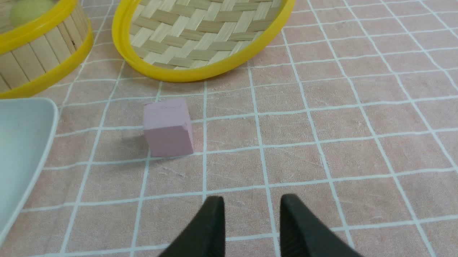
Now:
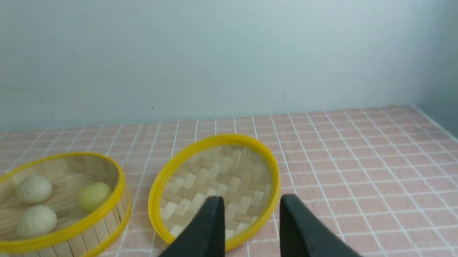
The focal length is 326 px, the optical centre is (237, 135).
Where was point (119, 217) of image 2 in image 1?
[73, 43]
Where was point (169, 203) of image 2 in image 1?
[142, 29]
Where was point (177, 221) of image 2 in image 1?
[152, 47]
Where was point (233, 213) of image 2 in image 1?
[229, 34]
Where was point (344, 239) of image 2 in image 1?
[382, 62]
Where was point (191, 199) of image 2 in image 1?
[171, 24]
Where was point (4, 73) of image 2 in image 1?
out of view
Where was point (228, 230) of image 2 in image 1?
[222, 53]
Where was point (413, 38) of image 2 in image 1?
out of view
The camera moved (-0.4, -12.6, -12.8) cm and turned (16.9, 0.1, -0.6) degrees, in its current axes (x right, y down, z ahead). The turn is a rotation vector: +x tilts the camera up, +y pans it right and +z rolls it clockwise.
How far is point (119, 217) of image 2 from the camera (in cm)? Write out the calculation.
Same point in image 1: (73, 43)
Lens distortion: small
Corrected for the turn = (73, 43) rotated by (-16.9, -0.1, 0.6) degrees = (79, 140)
Shift in y = 140 - 217 = -77 px
Pixels from centre = 140 - 135 = 5 px
Depth = (focal length * move down - pixels from centre * move ahead) / shift = (326 * (-12.6) - 5 * (-12.8)) / (-77) = (-4107.6 - (-64)) / (-77) = -4043.6 / (-77) = 52.5 cm
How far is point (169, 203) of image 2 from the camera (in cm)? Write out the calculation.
Same point in image 1: (142, 29)
Lens distortion: small
Corrected for the turn = (142, 29) rotated by (-16.9, -0.1, 0.6) degrees = (147, 128)
Shift in y = 128 - 203 = -75 px
Pixels from centre = 128 - 135 = -7 px
Depth = (focal length * move down - pixels from centre * move ahead) / shift = (326 * (-12.6) - (-7) * (-12.8)) / (-75) = (-4107.6 - 89.6) / (-75) = -4197.2 / (-75) = 56.0 cm
